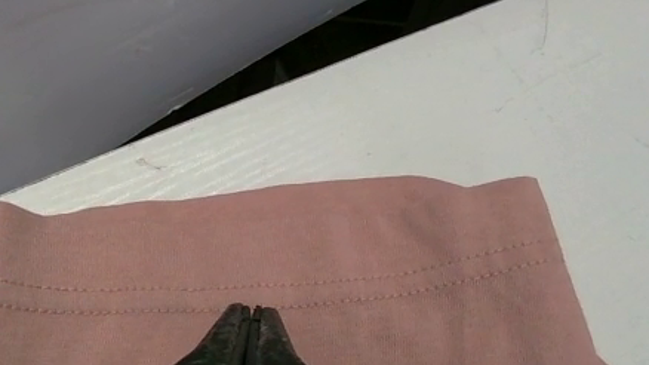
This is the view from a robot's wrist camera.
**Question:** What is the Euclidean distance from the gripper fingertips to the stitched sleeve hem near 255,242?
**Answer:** 2.3 centimeters

